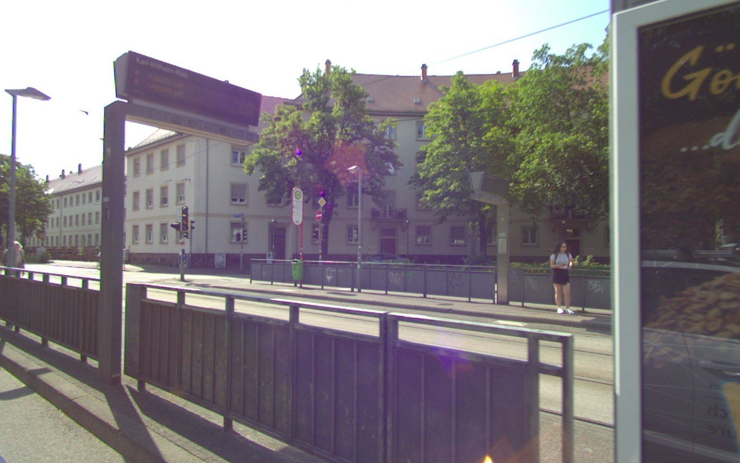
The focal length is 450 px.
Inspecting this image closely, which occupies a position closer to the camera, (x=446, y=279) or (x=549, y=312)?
(x=549, y=312)

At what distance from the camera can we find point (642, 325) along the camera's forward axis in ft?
27.1

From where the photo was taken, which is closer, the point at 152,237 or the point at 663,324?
the point at 663,324

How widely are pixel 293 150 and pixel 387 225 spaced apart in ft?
40.4

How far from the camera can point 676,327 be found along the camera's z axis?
7.93 m

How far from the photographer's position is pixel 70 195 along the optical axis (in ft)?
221

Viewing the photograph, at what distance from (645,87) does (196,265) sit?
3488 cm

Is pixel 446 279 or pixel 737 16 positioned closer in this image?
pixel 737 16

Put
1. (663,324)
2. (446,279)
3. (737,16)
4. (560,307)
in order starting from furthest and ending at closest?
(446,279)
(560,307)
(663,324)
(737,16)

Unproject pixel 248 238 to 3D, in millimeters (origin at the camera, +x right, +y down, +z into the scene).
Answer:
(-9817, 524, 35472)

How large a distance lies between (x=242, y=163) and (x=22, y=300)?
2998 centimetres

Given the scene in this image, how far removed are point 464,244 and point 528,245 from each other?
5.30 meters

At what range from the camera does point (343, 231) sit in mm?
38462

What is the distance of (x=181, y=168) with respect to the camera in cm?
3449

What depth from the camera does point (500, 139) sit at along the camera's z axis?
23.2m

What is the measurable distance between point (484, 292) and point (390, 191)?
27724mm

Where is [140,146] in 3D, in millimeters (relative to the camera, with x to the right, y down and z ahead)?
(-20585, -7459, 39068)

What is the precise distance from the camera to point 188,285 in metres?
17.4

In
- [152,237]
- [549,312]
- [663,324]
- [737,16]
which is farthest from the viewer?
[152,237]

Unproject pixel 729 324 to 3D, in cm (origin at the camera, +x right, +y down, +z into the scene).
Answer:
(631, 158, 827)

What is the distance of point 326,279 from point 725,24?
14817 mm

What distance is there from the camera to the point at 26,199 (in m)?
47.8

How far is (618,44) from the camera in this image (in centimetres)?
167
